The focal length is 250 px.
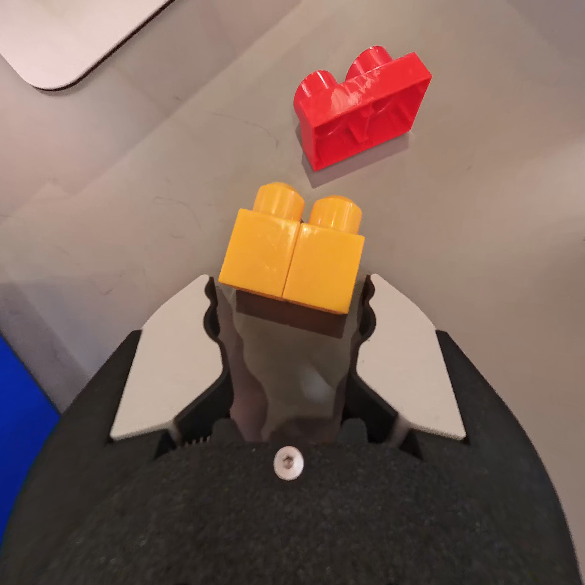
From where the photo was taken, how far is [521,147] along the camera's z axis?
14.6 centimetres

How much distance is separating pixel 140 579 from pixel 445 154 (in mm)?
204

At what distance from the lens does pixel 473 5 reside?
0.157 metres

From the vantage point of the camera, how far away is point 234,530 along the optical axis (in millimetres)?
41

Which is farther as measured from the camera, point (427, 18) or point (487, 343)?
point (427, 18)

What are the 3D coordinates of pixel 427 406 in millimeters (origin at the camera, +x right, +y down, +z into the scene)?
(35, 29, 63)

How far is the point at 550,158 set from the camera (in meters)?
0.144

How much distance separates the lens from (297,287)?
0.370 feet

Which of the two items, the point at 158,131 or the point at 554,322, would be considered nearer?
the point at 554,322

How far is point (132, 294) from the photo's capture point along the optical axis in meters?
0.152

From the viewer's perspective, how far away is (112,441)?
2.22 inches

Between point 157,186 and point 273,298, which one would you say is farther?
point 157,186

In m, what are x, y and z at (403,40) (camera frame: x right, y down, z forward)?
(0.072, -0.162, 0.158)

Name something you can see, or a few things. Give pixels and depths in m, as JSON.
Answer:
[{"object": "grey table", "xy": [126, 189], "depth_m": 0.160}, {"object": "red block", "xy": [364, 111], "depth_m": 0.126}]

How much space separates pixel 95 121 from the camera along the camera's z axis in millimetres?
167

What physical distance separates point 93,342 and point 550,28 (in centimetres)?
34.2

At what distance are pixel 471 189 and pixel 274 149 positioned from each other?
4.81 inches

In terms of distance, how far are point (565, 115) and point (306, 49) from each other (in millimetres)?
164
